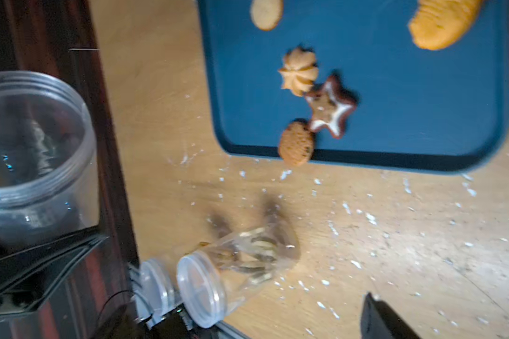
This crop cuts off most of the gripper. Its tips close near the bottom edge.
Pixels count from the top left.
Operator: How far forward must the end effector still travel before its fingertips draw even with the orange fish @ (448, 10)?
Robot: 14.5 centimetres
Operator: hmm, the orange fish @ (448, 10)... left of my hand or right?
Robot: right
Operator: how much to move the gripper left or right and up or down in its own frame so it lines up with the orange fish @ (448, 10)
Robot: right: 12.4 centimetres, up: 7.0 centimetres
